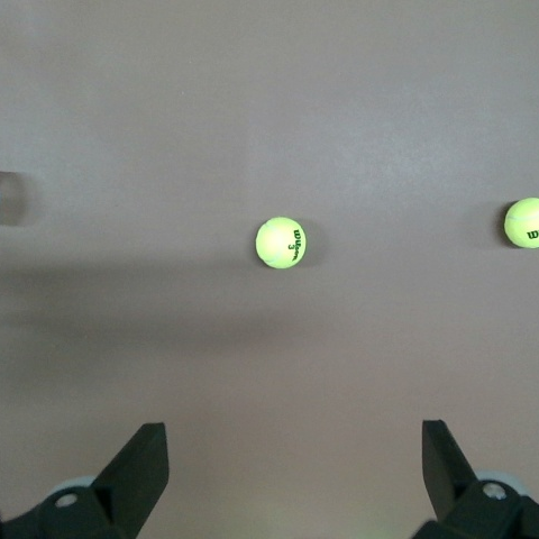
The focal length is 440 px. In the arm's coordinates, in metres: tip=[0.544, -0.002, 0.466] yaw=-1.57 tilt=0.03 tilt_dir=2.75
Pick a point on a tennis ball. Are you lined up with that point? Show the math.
Tennis ball: at (280, 238)
Spot straight below the gripper: (316, 266)
Offset right in the picture ≈ -0.046 m
Offset up in the picture ≈ 0.044 m
Picture right, in the arm's axes = (cos(yaw), sin(yaw)) = (cos(-1.57), sin(-1.57)) = (0.001, -1.000)
Picture up, in the arm's axes = (-sin(yaw), cos(yaw)) = (1.000, 0.001)
Move = offset right × picture right + offset up × picture up = -0.046 × (0.001, -1.000) + 0.044 × (1.000, 0.001) = (0.044, 0.046) m
Goal = tip + move = (0.544, -0.002) + (0.044, 0.046) = (0.588, 0.044) m
Distance to move = √(0.044² + 0.046²) = 0.064 m
Lined up (within 0.02 m)? 0.064 ≥ 0.02, so no
